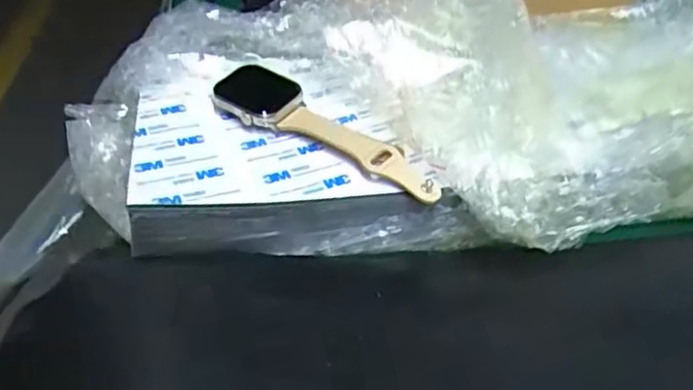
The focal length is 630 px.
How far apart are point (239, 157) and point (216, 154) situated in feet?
0.037

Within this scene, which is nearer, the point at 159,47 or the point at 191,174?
the point at 191,174

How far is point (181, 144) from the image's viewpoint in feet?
1.000

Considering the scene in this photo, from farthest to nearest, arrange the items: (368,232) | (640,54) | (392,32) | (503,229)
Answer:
1. (640,54)
2. (392,32)
3. (368,232)
4. (503,229)

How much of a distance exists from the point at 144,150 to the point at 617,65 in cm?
26.2

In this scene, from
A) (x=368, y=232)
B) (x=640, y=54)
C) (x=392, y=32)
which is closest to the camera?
(x=368, y=232)

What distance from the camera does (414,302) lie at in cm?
31.4

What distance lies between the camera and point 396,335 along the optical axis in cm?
31.9

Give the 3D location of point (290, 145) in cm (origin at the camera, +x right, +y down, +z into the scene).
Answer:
(-2.8, -2.5, 30.8)

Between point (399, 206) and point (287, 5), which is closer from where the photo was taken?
point (399, 206)

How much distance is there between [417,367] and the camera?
328 mm

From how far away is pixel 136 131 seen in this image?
30.9 centimetres

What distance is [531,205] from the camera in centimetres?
27.2

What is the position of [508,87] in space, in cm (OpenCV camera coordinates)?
(7.7, -5.1, 29.7)

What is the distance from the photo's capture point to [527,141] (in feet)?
0.942

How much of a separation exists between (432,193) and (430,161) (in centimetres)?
1.6

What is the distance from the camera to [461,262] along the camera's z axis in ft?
1.025

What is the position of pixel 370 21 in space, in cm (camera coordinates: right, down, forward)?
(1.3, -9.1, 32.8)

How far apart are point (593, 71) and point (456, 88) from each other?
9.3cm

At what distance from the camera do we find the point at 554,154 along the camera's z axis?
0.962ft

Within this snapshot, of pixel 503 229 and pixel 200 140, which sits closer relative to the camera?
pixel 503 229

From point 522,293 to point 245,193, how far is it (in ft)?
0.492

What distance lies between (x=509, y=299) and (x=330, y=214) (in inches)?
4.17
